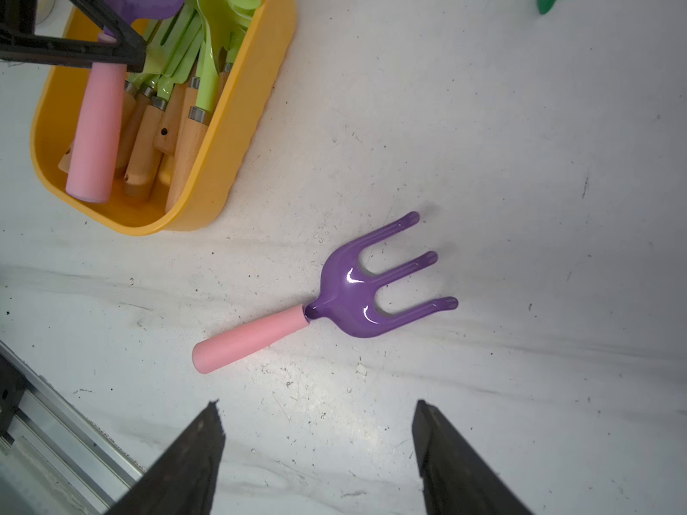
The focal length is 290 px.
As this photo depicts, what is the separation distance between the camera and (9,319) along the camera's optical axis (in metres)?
0.29

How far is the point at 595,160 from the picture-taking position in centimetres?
21.8

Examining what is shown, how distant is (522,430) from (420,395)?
0.07 m

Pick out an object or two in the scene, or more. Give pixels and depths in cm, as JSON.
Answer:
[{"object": "loose rake", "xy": [342, 290], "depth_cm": 22.7}, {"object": "held rake", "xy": [95, 134], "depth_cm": 18.6}]

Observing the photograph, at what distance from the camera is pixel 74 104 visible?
231 mm

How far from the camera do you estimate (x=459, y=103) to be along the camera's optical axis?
23.3 cm

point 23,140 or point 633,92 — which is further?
point 23,140

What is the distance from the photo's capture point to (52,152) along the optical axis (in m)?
0.22

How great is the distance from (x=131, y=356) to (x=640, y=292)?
0.41 m

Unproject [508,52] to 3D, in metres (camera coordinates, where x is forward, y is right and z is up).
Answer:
(0.230, 0.124, 0.145)

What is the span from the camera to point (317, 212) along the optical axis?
0.24 meters

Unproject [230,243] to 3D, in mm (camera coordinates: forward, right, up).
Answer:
(254, -104, 11)

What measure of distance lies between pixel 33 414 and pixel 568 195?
52.6 cm

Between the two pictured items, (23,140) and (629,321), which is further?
(23,140)

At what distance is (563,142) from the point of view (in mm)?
221

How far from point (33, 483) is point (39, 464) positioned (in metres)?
0.02

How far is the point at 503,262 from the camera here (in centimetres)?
22.2
